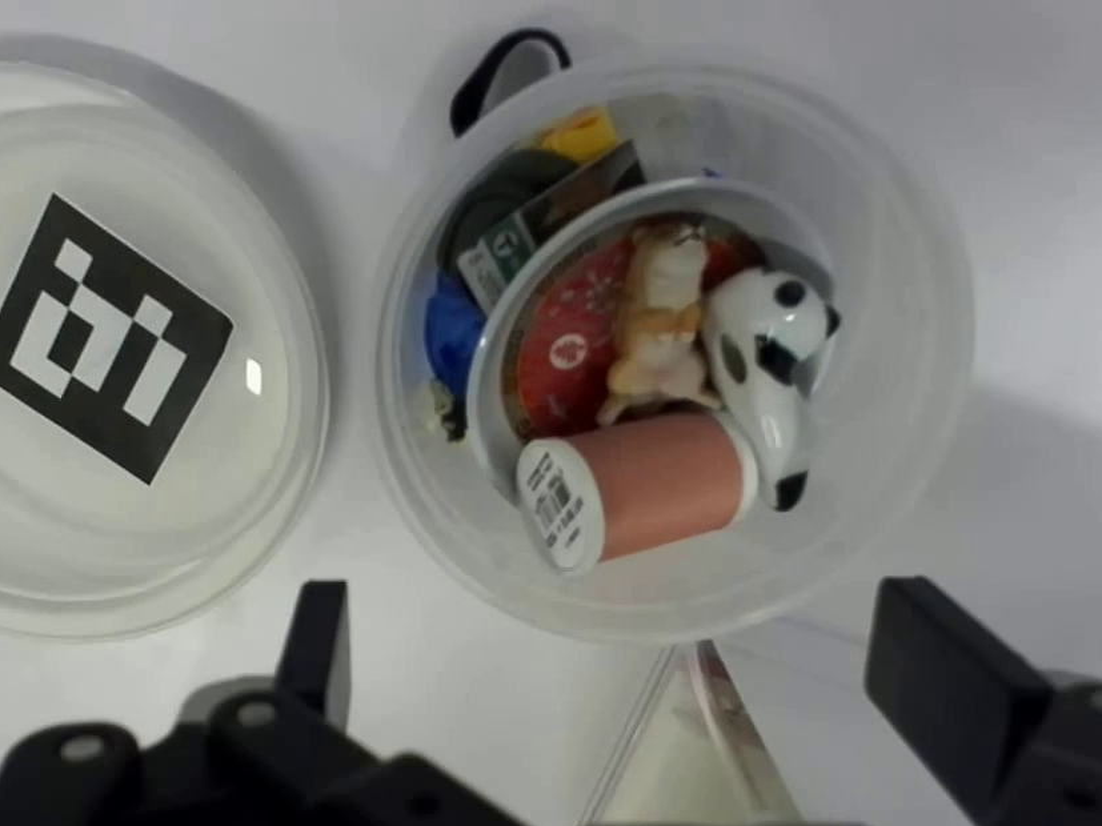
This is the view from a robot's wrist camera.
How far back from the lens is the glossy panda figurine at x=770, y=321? About 19.4 cm
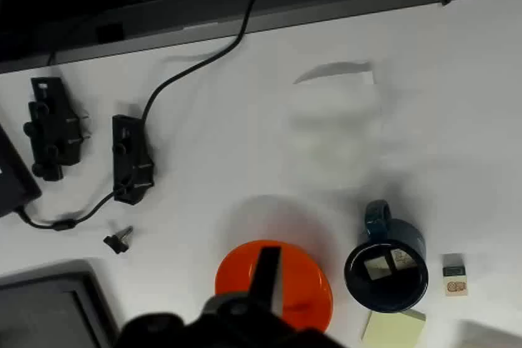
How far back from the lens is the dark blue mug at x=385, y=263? About 59.8 cm
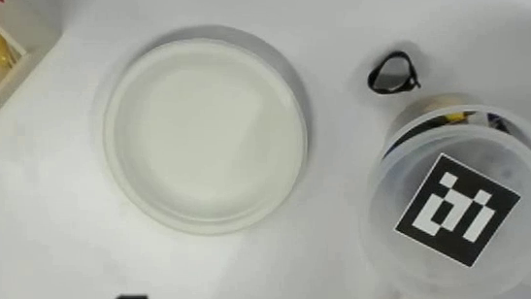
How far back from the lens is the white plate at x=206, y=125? About 51.9 cm
